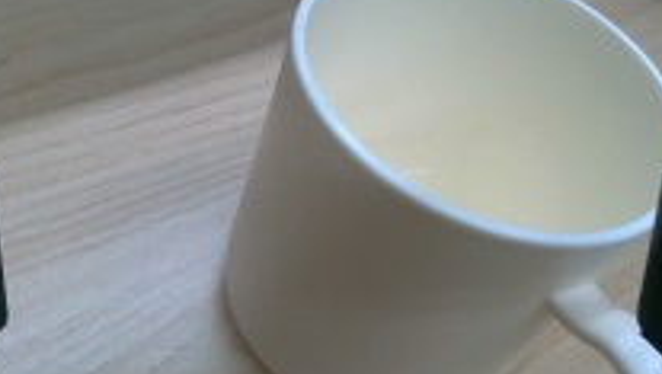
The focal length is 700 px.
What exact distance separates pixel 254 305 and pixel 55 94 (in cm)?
10.9

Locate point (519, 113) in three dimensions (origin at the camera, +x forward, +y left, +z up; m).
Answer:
(0.187, -0.048, 0.019)

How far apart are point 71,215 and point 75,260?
0.051 ft

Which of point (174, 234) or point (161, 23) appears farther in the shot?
point (161, 23)

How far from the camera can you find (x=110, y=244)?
19.7 cm

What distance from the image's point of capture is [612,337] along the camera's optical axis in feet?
0.411

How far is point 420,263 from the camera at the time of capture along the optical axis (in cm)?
12.6

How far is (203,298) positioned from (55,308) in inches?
1.58

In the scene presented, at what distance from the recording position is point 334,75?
177 mm

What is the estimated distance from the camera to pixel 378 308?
141mm

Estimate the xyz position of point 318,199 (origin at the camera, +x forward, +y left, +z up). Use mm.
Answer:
(133, 3, -2)

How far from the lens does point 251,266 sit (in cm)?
16.9

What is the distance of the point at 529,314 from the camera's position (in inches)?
5.43

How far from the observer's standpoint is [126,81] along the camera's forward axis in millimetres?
238

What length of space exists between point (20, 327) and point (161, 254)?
0.044 m

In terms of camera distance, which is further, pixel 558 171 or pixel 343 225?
pixel 558 171

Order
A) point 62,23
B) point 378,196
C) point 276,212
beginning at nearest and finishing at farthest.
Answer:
point 378,196 → point 276,212 → point 62,23

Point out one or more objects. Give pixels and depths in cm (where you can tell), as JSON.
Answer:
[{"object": "unmarked cream mug", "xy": [442, 196]}, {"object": "glossy ceramic mug", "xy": [420, 238], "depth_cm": 12.1}]
